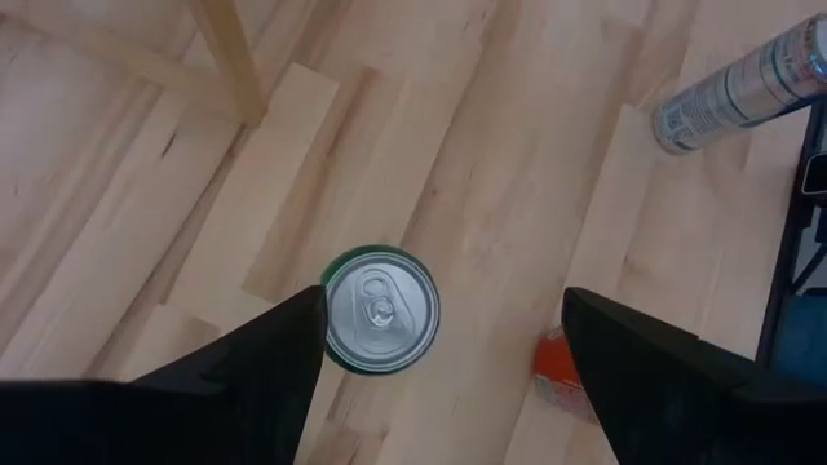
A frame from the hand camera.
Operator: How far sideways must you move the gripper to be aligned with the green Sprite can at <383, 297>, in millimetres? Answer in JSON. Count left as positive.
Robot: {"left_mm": 26}
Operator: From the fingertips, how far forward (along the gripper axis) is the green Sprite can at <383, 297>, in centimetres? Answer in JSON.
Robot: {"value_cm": 7.5}
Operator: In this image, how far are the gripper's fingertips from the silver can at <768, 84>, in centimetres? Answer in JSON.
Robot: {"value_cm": 31.6}
